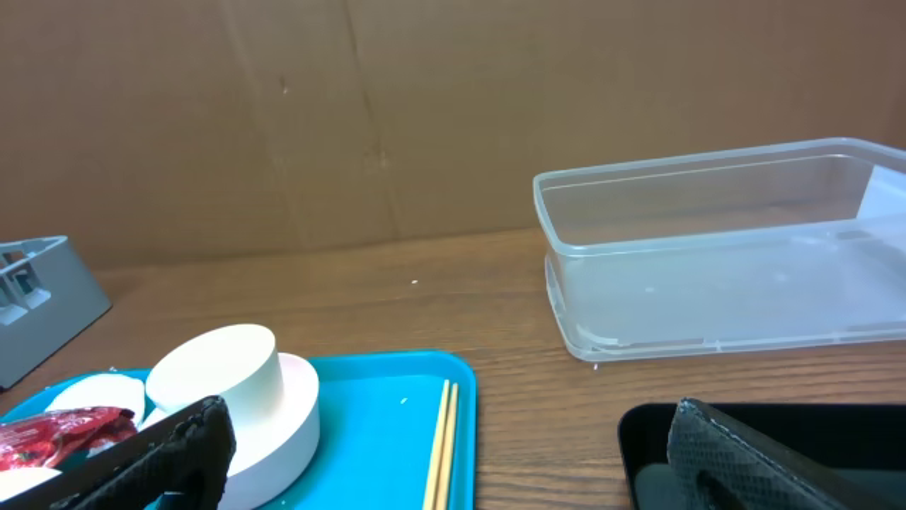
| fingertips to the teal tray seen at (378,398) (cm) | 28.8 |
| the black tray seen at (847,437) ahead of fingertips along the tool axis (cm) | 11.4 |
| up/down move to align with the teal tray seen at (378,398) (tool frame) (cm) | 18.6 down |
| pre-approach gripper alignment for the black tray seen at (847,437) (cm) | 21.6 right; 12.3 down |
